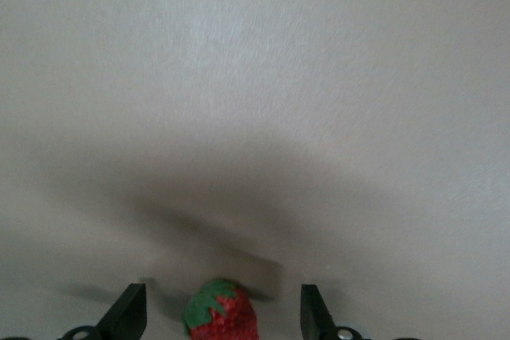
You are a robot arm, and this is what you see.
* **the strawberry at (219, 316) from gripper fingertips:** 1 in
